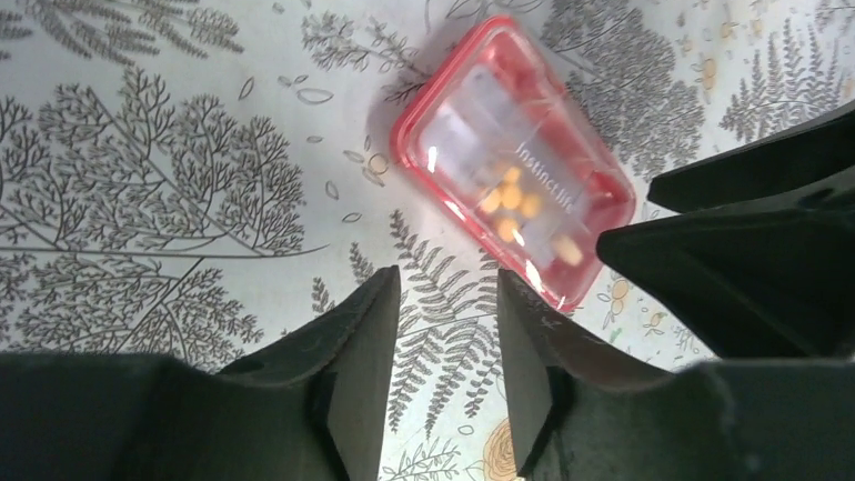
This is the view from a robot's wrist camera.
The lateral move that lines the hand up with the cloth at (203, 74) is 7.1 centimeters to the left.
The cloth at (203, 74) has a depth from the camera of 13.9 centimeters.
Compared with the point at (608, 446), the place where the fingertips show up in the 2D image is higher.
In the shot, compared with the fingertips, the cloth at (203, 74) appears higher.
